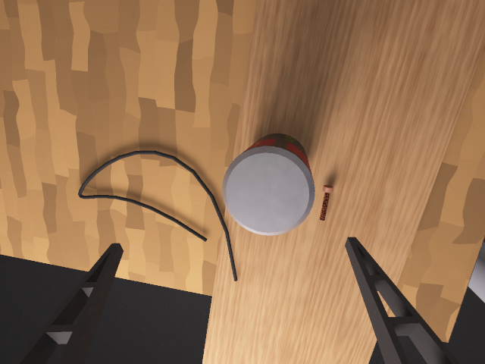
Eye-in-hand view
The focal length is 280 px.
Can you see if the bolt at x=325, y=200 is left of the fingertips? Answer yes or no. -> No
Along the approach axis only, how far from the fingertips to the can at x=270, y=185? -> 6.5 cm
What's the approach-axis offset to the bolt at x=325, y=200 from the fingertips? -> 13.9 cm
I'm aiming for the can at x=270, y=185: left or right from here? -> Right
